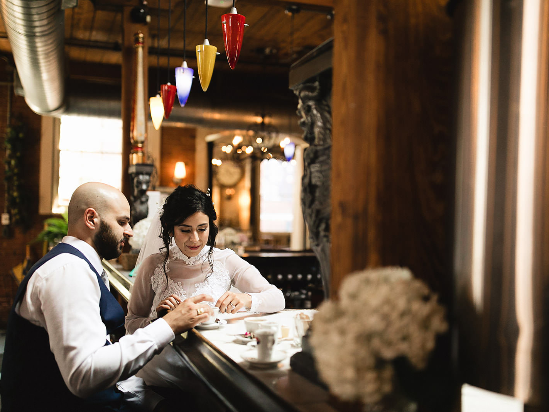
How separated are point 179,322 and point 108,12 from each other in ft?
17.6

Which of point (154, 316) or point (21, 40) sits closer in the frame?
point (154, 316)

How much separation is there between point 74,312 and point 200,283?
111 centimetres

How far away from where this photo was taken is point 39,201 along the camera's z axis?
8.18 m

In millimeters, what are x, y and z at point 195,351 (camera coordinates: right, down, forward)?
(-264, 486, 1746)

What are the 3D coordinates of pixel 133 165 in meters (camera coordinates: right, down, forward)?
(-1.42, -0.40, 5.27)

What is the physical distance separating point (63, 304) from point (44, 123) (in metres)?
7.37

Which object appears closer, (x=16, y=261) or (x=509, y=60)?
(x=509, y=60)

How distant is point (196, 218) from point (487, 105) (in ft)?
5.79

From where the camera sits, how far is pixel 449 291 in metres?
1.18

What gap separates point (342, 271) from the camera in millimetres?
1231

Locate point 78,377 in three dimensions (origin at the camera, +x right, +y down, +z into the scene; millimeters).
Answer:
(-587, 514, 1577)

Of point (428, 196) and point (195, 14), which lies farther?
point (195, 14)

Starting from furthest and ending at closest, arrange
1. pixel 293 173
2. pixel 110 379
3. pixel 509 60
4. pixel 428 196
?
pixel 293 173
pixel 110 379
pixel 428 196
pixel 509 60

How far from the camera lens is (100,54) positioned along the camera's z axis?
794 cm

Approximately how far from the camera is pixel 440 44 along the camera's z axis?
127 centimetres

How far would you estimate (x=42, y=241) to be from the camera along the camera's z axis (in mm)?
7957

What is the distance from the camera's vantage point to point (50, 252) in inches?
71.3

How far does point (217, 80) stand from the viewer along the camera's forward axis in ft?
28.7

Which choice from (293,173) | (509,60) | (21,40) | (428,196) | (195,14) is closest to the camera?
(509,60)

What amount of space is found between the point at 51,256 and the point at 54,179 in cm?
708

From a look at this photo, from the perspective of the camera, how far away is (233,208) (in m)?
13.3

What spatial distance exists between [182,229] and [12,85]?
6.65 m
